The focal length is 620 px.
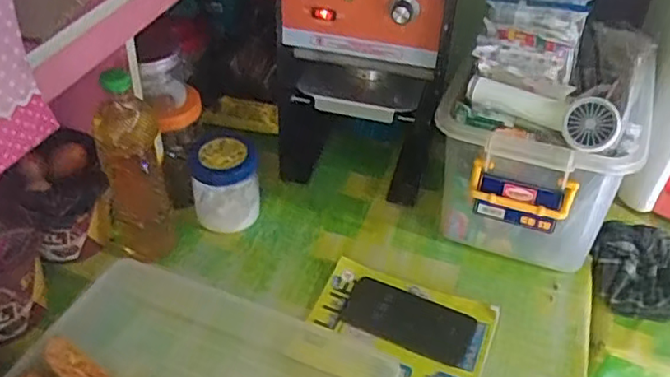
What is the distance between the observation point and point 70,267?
0.805 meters

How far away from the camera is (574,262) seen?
806 mm

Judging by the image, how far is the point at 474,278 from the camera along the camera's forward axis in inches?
31.47

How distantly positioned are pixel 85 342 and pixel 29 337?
92 mm

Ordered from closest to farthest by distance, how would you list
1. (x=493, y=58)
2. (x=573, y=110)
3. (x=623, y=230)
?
(x=573, y=110), (x=493, y=58), (x=623, y=230)

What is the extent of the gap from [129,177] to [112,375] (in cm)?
22.5

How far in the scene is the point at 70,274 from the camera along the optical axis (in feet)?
2.644

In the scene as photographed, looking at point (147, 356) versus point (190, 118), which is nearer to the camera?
point (147, 356)

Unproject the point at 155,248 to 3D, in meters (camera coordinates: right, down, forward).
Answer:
(-0.236, 0.078, 0.818)

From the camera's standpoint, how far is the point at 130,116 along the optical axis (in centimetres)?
70.2

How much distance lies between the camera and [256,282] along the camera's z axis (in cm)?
80.4

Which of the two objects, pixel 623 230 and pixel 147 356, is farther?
pixel 623 230

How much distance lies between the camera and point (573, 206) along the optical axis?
0.729m

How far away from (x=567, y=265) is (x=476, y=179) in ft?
0.601

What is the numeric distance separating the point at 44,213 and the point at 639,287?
0.741 m

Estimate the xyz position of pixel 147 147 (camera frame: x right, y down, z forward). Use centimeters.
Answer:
(-22.0, -4.8, 73.2)

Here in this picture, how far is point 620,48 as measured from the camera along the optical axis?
89.7 cm

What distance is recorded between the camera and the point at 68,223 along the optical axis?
74.2 centimetres

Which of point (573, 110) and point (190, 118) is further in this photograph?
point (190, 118)

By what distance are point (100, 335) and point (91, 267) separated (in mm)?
141

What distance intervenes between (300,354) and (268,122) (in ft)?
1.429

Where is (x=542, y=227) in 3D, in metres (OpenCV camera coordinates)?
(0.259, 0.049, 0.777)

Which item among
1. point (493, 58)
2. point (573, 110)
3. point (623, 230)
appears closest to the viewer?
point (573, 110)
